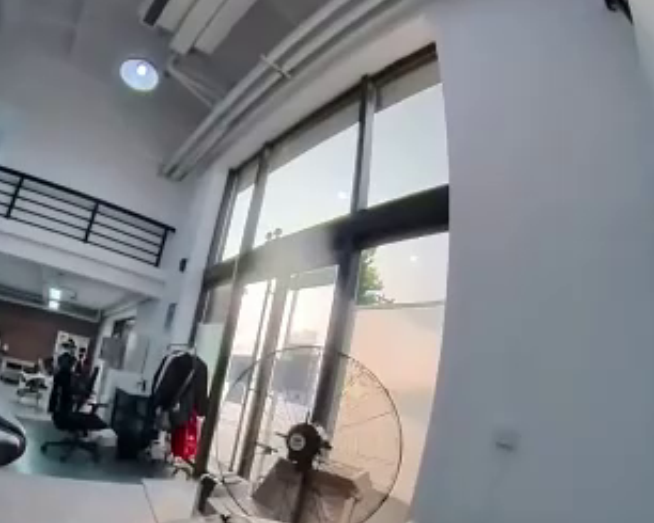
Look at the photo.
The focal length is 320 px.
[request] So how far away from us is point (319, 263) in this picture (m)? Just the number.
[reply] 3.002
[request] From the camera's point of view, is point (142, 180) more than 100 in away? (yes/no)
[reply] yes
